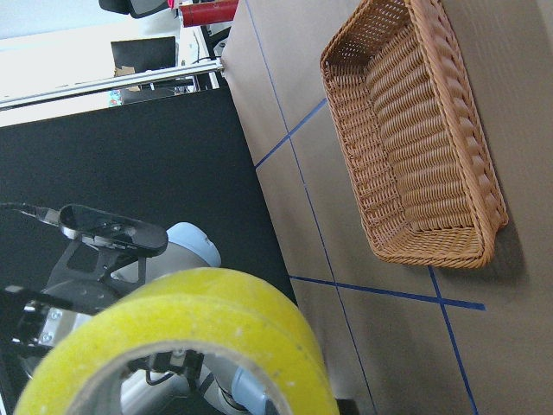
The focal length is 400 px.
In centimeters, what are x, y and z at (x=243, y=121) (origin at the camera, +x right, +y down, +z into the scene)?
(-11.9, -29.4, 138.7)

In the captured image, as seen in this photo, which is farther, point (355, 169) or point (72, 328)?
point (355, 169)

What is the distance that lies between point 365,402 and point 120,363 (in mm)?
1098

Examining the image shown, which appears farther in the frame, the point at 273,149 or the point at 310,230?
the point at 273,149

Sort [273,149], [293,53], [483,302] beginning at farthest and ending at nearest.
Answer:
1. [273,149]
2. [293,53]
3. [483,302]

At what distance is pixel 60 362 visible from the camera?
0.343ft

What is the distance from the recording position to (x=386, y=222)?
64.3 cm

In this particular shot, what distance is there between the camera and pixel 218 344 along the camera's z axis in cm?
10.3

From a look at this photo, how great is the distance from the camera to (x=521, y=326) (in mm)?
495

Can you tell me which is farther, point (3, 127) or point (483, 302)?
point (3, 127)

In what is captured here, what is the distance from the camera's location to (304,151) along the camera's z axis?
0.967 m

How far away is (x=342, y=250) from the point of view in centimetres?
92.3

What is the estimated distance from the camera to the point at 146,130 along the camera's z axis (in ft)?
4.466

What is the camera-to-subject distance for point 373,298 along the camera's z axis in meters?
0.847

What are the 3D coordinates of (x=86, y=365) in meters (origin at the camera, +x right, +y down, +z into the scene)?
(-0.049, 0.041, 0.103)

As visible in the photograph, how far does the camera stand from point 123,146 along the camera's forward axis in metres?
1.333

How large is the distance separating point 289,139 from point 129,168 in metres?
0.607

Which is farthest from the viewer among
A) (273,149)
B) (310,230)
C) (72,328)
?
(273,149)

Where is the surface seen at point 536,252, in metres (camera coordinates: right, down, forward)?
(0.290, 0.051, 0.447)

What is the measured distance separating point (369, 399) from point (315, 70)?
32.06 inches

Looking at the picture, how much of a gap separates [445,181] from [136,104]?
1.134 meters

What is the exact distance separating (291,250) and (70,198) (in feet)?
2.372

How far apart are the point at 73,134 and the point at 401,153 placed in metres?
1.106
